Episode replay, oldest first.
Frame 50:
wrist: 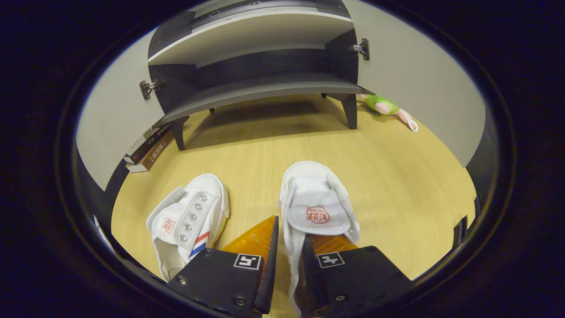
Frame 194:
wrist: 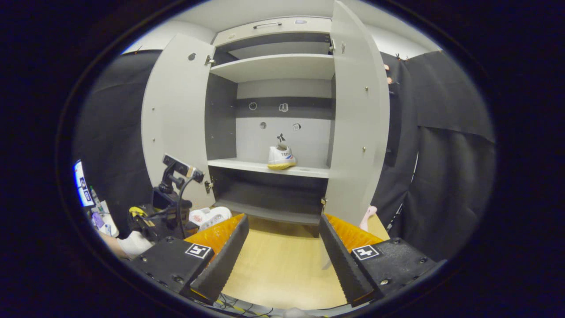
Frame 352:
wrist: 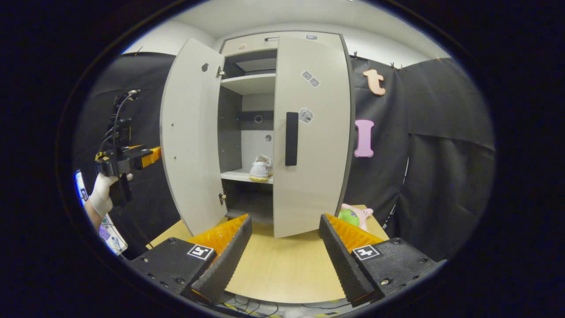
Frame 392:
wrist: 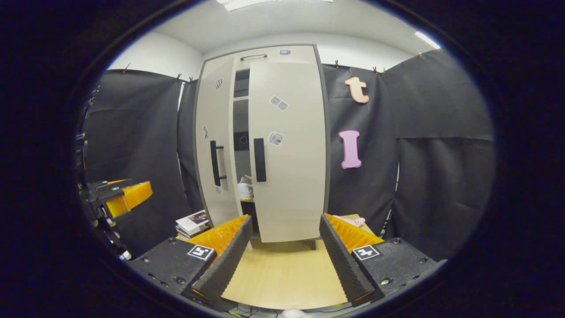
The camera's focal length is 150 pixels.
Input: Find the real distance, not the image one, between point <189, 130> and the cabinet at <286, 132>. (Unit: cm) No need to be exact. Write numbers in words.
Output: ninety-eight centimetres
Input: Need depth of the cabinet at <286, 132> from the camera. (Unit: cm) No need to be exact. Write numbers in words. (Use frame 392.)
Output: forty-three centimetres
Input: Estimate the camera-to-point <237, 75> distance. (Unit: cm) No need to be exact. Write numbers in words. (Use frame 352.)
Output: fifty-five centimetres
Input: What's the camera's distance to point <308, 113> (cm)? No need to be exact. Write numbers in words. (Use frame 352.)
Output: thirty-seven centimetres
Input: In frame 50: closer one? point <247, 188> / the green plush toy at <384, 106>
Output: point <247, 188>
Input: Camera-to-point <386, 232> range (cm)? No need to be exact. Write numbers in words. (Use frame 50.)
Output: thirteen centimetres
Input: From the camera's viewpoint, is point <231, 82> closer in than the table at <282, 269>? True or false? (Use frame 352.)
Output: false
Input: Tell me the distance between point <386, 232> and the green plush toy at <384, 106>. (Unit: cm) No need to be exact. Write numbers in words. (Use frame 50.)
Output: thirty-five centimetres
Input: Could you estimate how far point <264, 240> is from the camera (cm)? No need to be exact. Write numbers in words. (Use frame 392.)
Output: forty-eight centimetres
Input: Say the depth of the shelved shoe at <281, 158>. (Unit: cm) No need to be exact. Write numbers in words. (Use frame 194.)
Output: forty-four centimetres
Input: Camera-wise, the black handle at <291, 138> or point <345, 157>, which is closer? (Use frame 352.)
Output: the black handle at <291, 138>
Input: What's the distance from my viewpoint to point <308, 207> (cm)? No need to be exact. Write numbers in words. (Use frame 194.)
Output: fifty-four centimetres
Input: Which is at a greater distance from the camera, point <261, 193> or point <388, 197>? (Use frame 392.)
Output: point <388, 197>
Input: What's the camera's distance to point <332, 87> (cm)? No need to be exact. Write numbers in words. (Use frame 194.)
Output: fifty-three centimetres
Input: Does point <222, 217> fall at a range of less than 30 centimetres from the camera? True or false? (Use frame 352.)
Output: false
